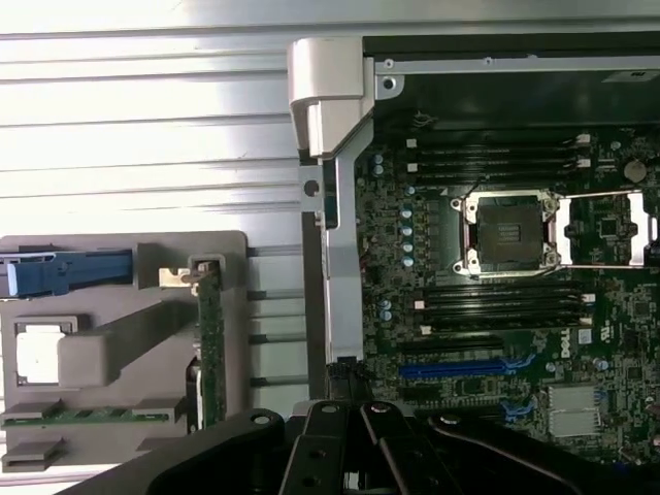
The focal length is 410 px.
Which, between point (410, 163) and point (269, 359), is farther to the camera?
point (269, 359)

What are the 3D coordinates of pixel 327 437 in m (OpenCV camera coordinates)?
(0.000, 0.041, 0.090)

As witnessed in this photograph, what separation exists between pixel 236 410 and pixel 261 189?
20.2 cm

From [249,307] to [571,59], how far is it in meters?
0.30

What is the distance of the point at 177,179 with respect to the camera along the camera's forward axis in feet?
1.20

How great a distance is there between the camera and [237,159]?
1.197ft

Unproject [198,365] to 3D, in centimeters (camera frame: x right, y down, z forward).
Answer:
(-9.5, 8.3, 29.6)

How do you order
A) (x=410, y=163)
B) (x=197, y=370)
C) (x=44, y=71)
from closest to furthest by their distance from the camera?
(x=197, y=370)
(x=410, y=163)
(x=44, y=71)

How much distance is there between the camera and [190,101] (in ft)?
1.18

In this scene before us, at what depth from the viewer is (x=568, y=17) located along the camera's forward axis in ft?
1.19

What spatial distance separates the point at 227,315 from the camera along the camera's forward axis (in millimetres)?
366

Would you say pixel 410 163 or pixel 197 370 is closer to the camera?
pixel 197 370

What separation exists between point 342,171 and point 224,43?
227 mm

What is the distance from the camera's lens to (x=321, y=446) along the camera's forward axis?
0.09 m

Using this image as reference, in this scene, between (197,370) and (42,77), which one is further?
(42,77)

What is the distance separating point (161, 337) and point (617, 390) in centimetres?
40.0

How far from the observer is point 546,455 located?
8.5 centimetres

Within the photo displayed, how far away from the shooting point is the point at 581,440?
1.190ft

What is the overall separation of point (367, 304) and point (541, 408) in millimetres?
184

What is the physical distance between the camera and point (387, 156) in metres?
0.35

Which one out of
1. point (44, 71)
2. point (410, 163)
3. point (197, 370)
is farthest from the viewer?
point (44, 71)

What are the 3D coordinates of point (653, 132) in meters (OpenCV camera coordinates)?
(0.287, -0.106, 0.355)

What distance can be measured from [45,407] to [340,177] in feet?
1.09
